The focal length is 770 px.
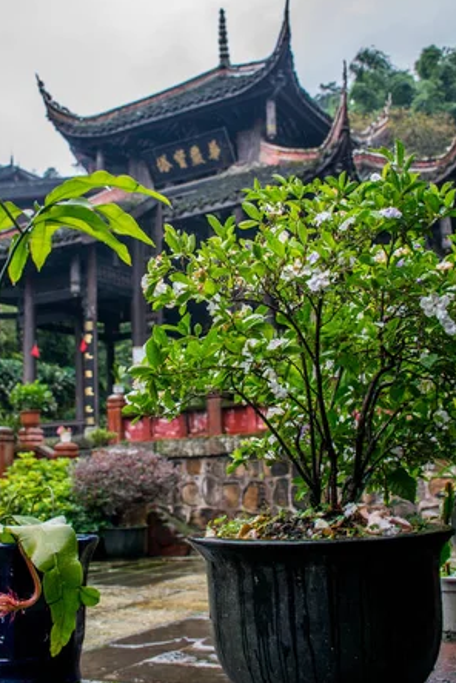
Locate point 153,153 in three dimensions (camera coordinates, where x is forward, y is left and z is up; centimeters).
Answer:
(1580, 155, 391)

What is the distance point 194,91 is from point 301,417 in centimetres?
1491

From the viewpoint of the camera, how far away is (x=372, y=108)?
1304 inches

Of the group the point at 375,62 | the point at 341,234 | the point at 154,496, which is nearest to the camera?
the point at 341,234

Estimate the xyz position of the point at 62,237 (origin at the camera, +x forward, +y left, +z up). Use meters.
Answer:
(13.94, 3.02, 1.90)

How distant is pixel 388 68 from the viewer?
1431 inches

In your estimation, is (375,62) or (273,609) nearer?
(273,609)

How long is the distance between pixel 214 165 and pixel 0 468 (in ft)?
25.4

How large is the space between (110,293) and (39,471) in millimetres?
7369

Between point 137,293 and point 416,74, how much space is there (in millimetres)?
25708

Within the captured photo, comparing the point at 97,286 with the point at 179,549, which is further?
the point at 97,286

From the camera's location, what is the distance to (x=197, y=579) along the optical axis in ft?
19.8

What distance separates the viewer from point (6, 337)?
22.7 meters

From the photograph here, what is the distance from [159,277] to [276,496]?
7.15 metres

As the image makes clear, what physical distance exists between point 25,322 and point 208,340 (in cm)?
1378

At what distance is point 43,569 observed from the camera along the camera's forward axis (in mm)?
1664

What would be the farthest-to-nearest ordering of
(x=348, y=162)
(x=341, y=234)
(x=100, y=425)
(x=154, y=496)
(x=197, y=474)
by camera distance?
(x=100, y=425), (x=348, y=162), (x=197, y=474), (x=154, y=496), (x=341, y=234)

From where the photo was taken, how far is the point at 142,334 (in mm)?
14132

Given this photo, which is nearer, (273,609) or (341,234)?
(273,609)

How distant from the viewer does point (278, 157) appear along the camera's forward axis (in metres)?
13.8

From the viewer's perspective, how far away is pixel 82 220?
5.92 feet

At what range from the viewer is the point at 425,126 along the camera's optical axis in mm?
25047

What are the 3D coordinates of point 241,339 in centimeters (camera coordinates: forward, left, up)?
(179, -3, 1)
